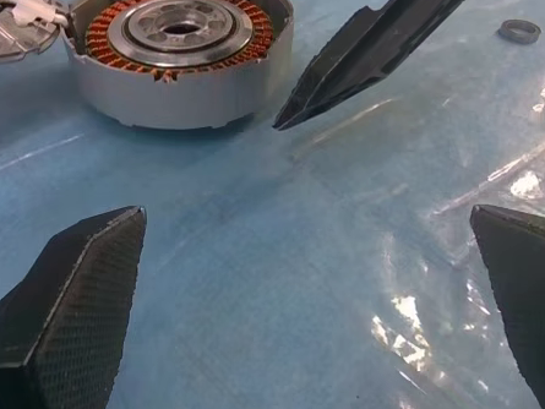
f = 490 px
closest to lens, the spot at 191,223 or the spot at 270,28 ... the spot at 191,223
closest to lens, the spot at 521,65 or the spot at 232,81 ... the spot at 232,81
closest to lens, the spot at 354,202 or the spot at 103,356 ... the spot at 103,356
3D distance between the spot at 521,65 and the spot at 191,223 ... 18.8 cm
dist the spot at 270,28 to the spot at 103,356 ... 16.1 cm
the spot at 495,214 distance from viewpoint ... 9.3 cm
